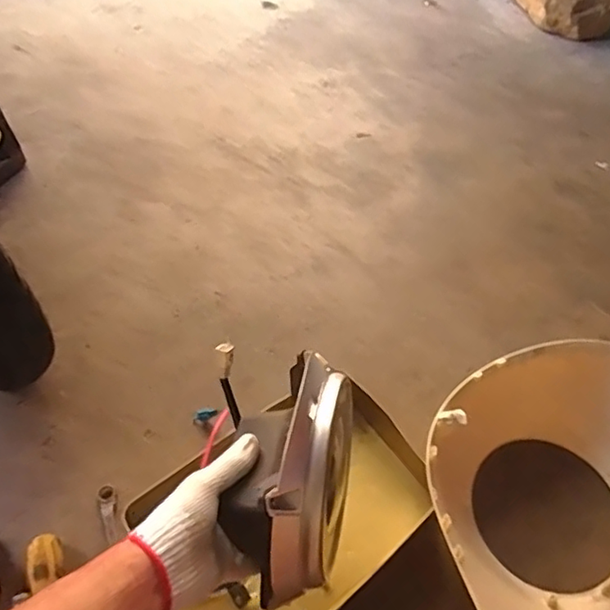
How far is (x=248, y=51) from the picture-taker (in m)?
1.30

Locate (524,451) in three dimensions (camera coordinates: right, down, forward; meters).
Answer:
(0.283, 0.188, 0.726)

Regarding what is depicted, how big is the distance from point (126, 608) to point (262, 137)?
901mm

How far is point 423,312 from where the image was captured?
0.87 metres

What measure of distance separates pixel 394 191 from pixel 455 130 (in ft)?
0.82

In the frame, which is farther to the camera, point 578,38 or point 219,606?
point 578,38

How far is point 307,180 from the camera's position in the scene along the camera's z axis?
3.458ft

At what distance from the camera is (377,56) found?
1333 mm

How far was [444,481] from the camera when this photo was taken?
685mm

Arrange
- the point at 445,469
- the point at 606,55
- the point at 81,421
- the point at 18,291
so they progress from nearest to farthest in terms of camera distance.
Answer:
the point at 18,291
the point at 445,469
the point at 81,421
the point at 606,55

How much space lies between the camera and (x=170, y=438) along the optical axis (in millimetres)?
749

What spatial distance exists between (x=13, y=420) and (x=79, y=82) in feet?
2.54

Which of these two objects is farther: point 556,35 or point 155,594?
point 556,35

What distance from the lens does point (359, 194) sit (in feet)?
3.38

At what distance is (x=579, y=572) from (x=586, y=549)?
0.101 feet

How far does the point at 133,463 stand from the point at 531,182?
854mm

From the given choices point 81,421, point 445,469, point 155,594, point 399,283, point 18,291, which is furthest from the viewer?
point 399,283

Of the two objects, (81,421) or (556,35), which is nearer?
(81,421)

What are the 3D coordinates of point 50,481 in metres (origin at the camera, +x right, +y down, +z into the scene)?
(-0.310, 0.216, 0.727)

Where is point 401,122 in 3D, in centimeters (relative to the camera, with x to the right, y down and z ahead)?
(20.5, -38.7, 119.3)

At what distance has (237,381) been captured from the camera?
2.650ft

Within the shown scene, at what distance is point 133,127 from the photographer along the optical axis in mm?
1148

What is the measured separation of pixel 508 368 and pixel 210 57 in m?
0.97
